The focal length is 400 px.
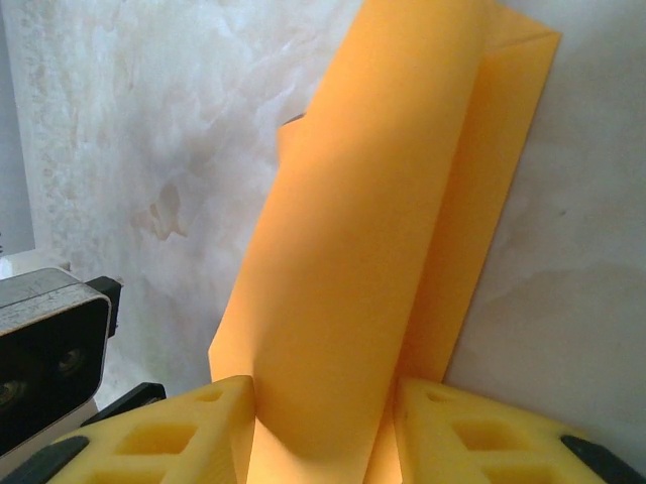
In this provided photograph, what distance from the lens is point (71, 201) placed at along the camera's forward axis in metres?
0.36

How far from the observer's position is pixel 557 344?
0.07 metres

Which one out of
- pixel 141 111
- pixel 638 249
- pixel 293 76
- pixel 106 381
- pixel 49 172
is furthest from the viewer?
pixel 49 172

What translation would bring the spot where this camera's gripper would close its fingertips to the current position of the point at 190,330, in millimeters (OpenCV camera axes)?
(-65, 5, 98)

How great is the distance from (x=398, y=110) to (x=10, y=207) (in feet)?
2.43

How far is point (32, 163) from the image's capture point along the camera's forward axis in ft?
1.68

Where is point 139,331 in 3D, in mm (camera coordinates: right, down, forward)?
(-116, 54, 251)

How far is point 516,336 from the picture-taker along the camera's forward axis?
0.249 ft

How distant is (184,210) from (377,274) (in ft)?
0.41

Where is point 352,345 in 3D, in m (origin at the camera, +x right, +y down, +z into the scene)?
(0.006, 0.021, 0.085)

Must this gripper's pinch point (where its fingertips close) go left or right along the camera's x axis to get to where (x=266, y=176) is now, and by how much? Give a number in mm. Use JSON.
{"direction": "left", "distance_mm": 19}

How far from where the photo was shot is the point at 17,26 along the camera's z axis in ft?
1.54

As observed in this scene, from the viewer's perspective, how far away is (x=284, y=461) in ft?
0.32

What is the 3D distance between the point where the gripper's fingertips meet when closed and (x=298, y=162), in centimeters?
5.7

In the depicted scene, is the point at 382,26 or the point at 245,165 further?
the point at 245,165

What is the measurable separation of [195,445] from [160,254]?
0.532 feet

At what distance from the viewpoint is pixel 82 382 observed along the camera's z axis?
0.424ft

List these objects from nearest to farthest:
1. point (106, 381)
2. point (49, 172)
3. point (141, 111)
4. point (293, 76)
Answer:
point (293, 76)
point (141, 111)
point (106, 381)
point (49, 172)

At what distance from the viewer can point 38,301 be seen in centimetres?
10.9

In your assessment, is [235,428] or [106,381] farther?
[106,381]

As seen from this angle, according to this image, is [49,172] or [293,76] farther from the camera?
[49,172]

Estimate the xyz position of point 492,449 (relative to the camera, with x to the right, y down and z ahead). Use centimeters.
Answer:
(3.1, 3.7, 7.2)

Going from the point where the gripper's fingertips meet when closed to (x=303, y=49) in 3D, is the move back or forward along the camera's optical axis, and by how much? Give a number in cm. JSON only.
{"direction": "forward", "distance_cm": 1.8}

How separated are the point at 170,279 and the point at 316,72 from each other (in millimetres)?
138

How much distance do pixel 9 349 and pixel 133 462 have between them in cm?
6.7

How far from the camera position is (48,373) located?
4.53 inches
